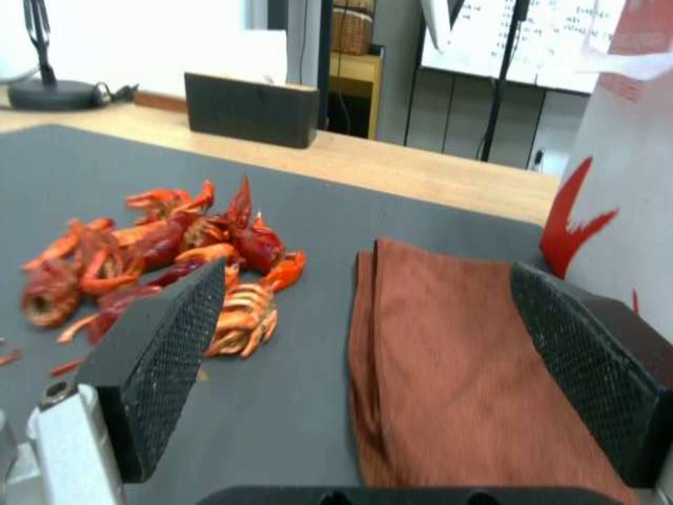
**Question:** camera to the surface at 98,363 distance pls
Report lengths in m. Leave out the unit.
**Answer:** 0.07

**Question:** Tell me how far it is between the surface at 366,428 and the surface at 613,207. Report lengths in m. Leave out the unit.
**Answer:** 0.23

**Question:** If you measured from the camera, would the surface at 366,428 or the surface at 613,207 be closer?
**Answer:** surface at 366,428

